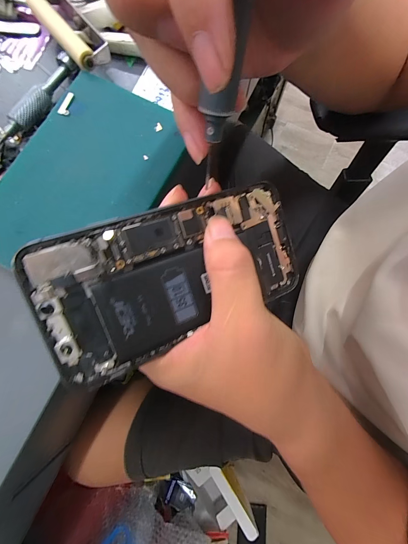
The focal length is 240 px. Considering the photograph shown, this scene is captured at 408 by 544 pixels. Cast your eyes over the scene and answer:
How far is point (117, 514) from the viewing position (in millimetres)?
528

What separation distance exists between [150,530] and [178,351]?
2.179ft

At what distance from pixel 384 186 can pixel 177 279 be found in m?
0.245

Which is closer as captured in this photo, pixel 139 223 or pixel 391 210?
pixel 139 223

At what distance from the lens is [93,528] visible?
501mm

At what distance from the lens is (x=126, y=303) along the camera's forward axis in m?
0.124

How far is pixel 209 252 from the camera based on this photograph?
4.90 inches

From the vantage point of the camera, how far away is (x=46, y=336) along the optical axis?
111 mm

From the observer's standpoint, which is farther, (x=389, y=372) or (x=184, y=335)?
(x=389, y=372)

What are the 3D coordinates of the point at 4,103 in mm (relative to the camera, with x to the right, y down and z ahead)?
(-174, -147, 212)

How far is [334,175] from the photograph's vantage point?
3.331 ft

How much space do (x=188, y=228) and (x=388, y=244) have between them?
23.4 cm

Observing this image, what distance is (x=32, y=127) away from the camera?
0.205m

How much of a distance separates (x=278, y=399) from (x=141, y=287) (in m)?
0.089

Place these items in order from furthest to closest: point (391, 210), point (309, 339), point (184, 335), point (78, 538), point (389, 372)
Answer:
point (78, 538), point (309, 339), point (391, 210), point (389, 372), point (184, 335)

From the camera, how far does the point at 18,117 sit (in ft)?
0.640

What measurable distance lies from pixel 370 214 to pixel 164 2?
266 millimetres

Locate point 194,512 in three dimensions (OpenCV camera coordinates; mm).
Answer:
(-30, 731, 739)

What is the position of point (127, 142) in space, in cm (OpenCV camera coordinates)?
(-6.0, -10.1, 19.0)

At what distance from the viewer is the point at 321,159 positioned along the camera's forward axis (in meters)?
1.006

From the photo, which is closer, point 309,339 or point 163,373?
point 163,373

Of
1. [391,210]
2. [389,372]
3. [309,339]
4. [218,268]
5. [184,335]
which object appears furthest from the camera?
[309,339]

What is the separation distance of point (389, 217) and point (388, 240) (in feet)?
0.078
